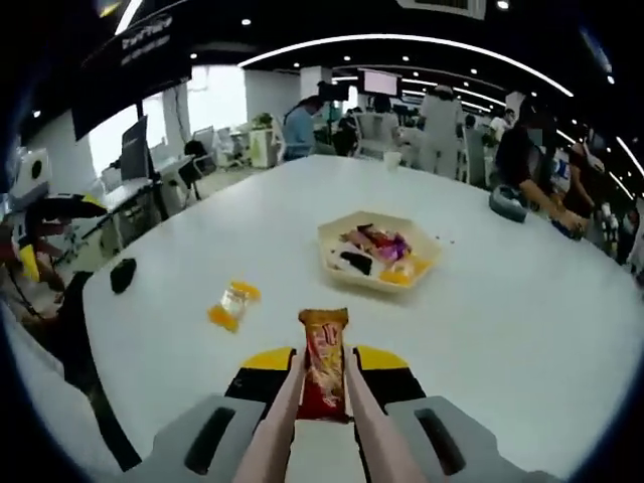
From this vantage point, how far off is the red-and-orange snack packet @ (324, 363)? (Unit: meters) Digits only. 0.108
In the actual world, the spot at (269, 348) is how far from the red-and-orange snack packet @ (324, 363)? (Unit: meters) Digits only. 0.146
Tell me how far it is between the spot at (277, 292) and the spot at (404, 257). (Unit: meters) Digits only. 0.208
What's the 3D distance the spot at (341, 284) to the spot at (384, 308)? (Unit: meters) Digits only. 0.075
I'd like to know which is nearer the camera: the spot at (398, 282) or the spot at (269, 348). spot at (269, 348)
